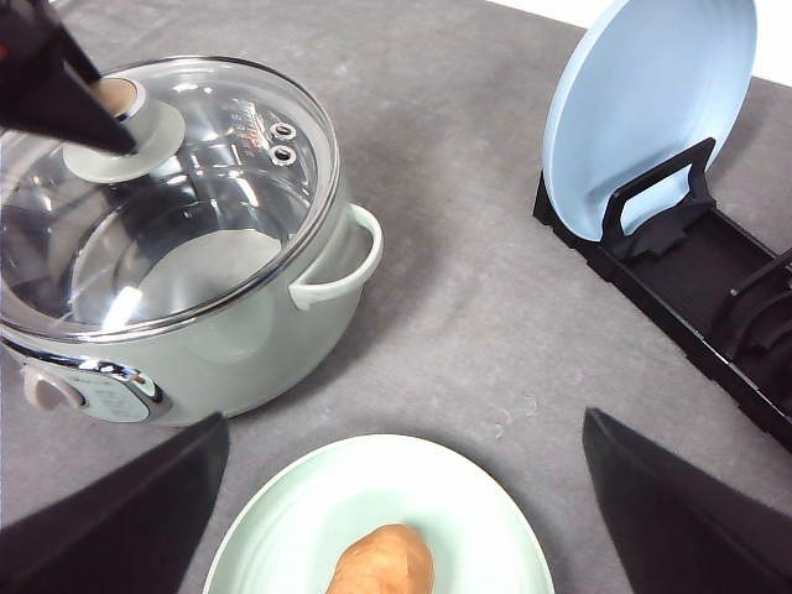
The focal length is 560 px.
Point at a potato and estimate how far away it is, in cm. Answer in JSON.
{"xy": [389, 562], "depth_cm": 29.9}
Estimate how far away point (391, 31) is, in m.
0.673
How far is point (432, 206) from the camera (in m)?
0.512
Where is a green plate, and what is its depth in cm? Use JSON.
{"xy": [355, 485], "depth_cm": 36.8}
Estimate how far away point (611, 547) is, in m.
0.348
